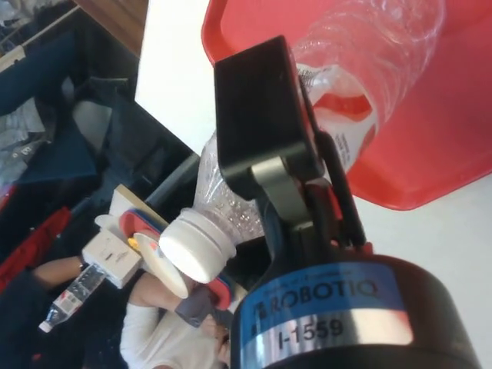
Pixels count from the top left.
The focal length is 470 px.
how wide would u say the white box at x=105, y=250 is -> 3.8 inches
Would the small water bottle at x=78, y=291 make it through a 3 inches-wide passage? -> Yes
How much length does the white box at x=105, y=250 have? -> 6.1 inches
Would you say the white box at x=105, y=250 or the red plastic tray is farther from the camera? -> The white box
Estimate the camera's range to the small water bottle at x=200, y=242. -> 8.1 inches
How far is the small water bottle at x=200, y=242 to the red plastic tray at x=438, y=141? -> 9.8 inches
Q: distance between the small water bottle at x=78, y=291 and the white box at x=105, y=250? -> 5.2 inches
